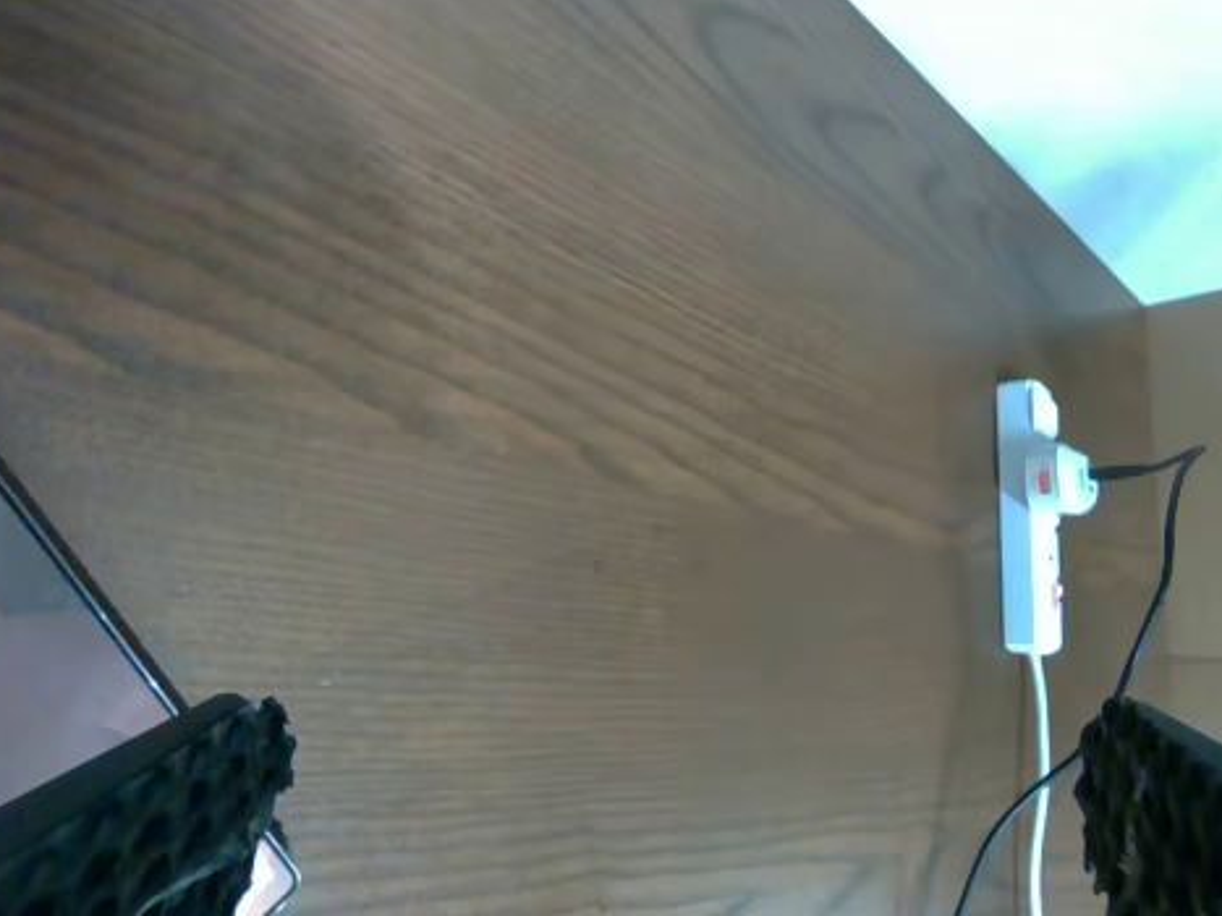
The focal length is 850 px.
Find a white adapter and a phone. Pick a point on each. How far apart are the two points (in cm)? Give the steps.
White adapter: pixel (1047, 488), depth ≈ 60.2 cm
Phone: pixel (1, 676), depth ≈ 19.6 cm
Difference in the image plane ≈ 41.8 cm
Depth difference = 60.2 - 19.6 = 40.6 cm
Distance = √(difference in the image plane² + depth difference²) = √(41.8² + 40.6²) = 58.3 cm
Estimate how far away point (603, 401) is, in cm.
35.8
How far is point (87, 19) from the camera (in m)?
0.232
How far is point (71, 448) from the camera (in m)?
0.219
